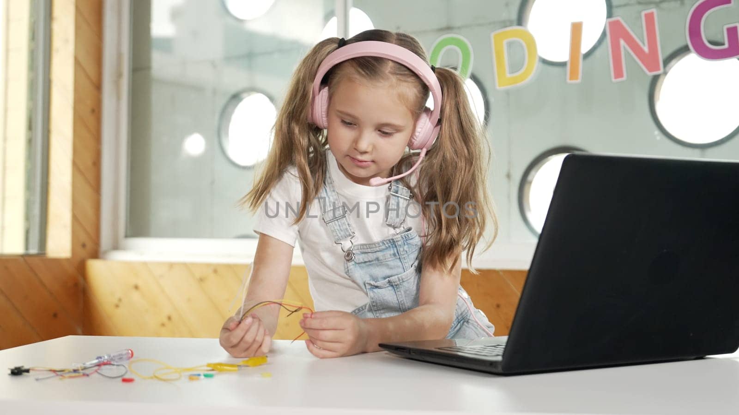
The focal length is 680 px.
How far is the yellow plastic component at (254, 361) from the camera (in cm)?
70.0
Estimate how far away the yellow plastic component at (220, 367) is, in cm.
66.7
